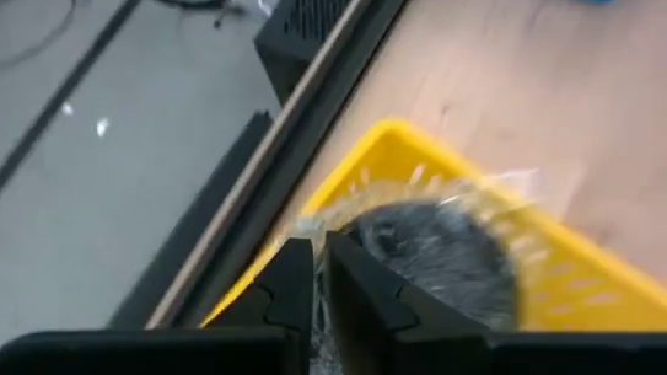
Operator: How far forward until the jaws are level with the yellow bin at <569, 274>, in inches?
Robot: 0.4 inches
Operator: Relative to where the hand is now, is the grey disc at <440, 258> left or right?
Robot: right
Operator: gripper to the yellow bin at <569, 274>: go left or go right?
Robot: right
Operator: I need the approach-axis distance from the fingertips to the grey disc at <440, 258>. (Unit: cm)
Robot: 1.2 centimetres
